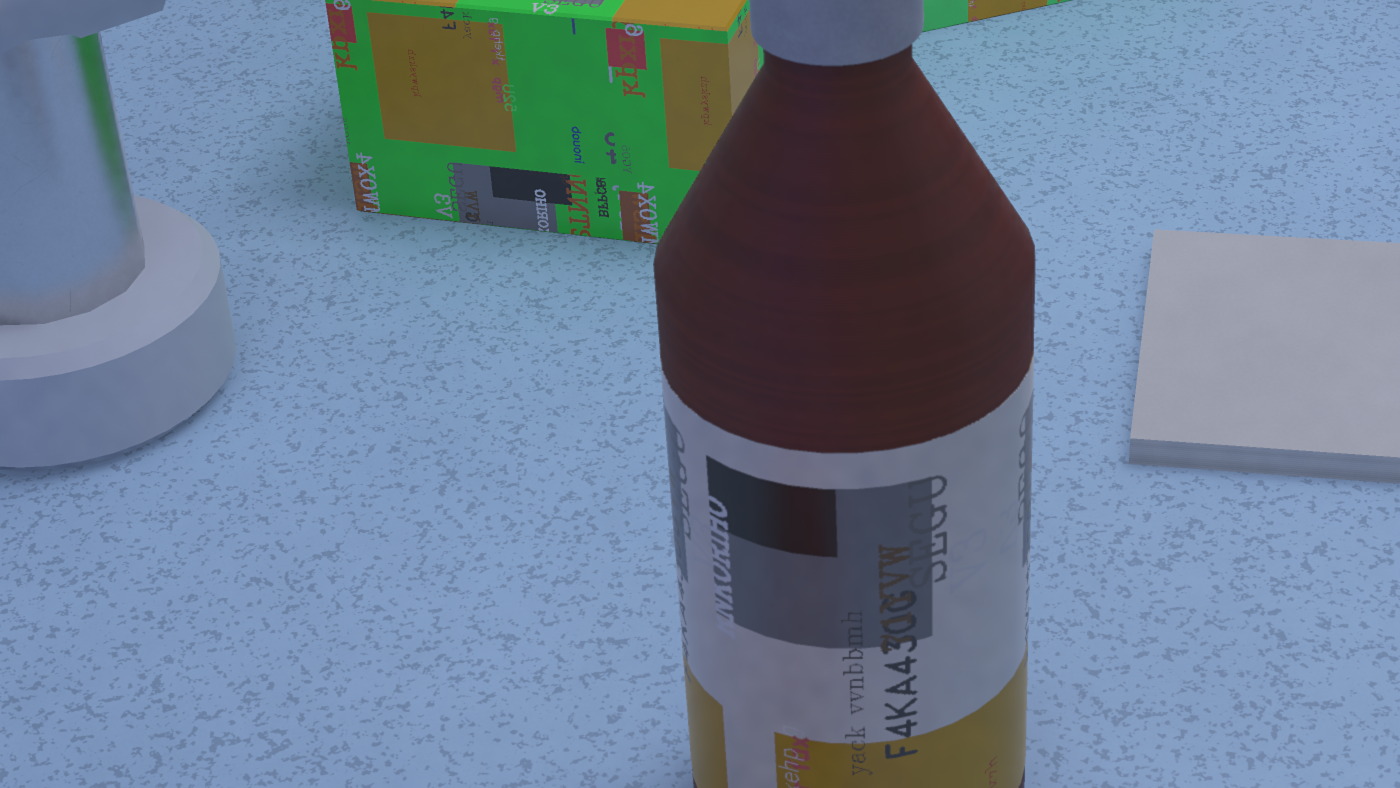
The z-distance from the camera to the point at (1259, 450) is 64.0 cm.
As far as I can tell, the point at (119, 359) is 65.9 cm from the camera.
The point at (609, 17) has a depth from the camera of 71.0 cm.
Out of the point at (665, 405) and the point at (594, 106), the one further from the camera is the point at (594, 106).
Along the camera's viewing axis, the point at (672, 623) is 60.9 cm out.
As the crow flies, the point at (665, 405) to the point at (609, 17) is 24.5 cm.
The estimated depth of the point at (1289, 705) from the camera is 57.4 cm.
